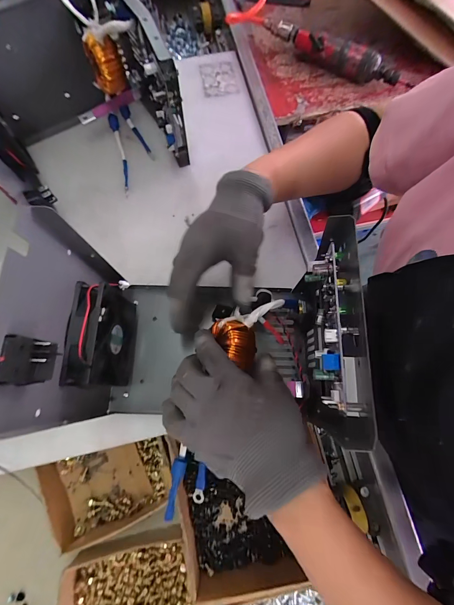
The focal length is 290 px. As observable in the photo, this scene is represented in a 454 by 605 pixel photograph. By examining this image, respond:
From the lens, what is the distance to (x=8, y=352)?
0.180 metres

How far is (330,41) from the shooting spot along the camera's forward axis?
19.01 inches

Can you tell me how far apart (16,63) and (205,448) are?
0.519 m

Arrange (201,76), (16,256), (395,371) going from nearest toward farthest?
(16,256) → (395,371) → (201,76)

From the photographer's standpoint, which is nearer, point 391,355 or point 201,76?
point 391,355

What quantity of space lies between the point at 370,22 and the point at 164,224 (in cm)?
58.7

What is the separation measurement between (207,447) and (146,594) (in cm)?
27.6

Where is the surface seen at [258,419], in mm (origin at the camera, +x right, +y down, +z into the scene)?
(24, 90, 223)

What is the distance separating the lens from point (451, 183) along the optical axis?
0.717 ft

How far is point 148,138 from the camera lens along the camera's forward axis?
450 mm

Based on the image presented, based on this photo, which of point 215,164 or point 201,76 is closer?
point 215,164

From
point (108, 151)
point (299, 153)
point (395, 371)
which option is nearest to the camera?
point (395, 371)

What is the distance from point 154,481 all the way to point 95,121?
1.663 ft

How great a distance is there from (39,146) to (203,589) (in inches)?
24.23

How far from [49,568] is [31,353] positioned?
380mm

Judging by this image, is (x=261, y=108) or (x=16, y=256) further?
(x=261, y=108)

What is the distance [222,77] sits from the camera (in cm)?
49.7

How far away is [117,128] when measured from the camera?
0.442 metres

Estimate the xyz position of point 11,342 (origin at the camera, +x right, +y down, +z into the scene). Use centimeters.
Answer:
(-13.4, 2.5, 18.1)

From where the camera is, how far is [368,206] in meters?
0.373

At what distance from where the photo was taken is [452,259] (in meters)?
0.199

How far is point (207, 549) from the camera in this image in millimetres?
365

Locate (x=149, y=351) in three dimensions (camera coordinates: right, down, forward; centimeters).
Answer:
(-10.0, 6.3, 37.7)
